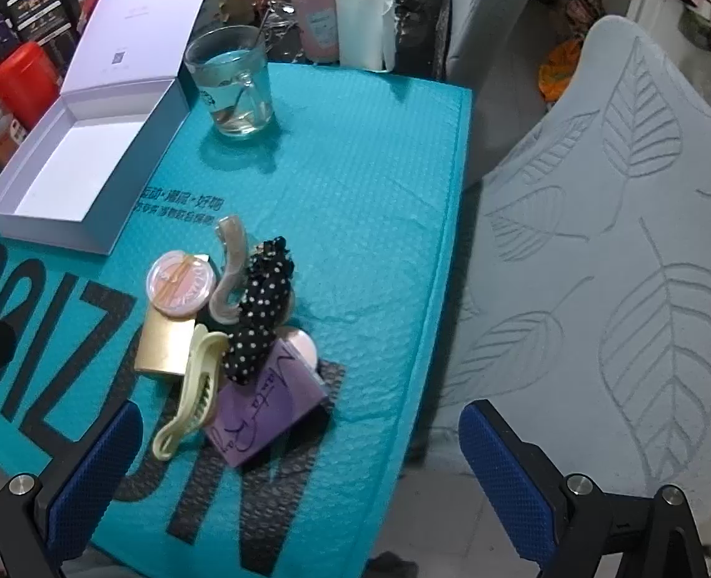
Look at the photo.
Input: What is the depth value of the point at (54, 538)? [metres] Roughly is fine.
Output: 0.05
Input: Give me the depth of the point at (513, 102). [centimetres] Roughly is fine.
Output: 153
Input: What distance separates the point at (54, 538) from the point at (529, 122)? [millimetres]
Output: 1835
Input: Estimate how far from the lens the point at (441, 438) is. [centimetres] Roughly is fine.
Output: 32
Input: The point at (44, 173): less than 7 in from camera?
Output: Nope
